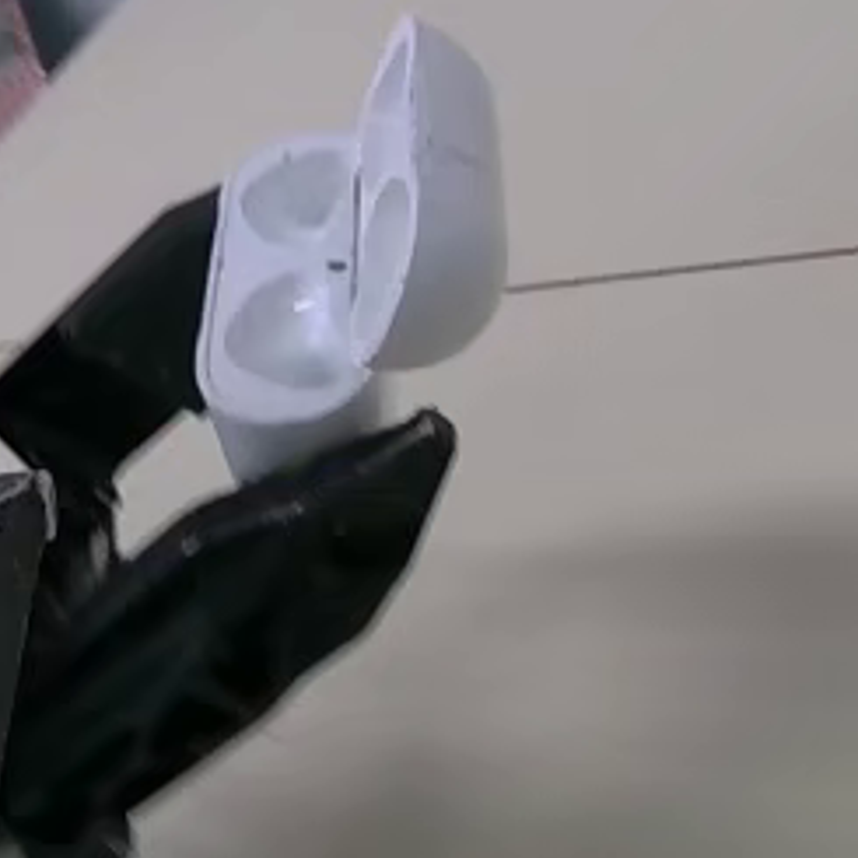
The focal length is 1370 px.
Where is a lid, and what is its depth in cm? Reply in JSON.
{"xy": [425, 190], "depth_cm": 15.2}
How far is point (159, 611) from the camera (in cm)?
17.7
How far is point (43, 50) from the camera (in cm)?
104.9
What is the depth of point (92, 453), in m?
0.226
